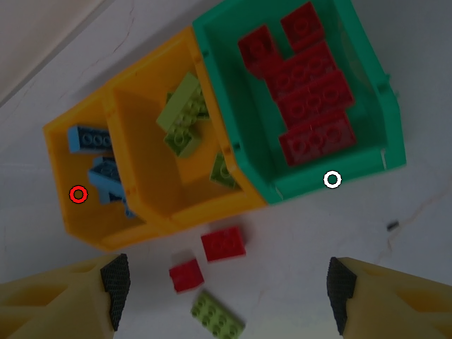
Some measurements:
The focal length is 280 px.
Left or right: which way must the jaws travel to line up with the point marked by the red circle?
left
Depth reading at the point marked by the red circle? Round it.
36 cm
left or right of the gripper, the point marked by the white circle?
right
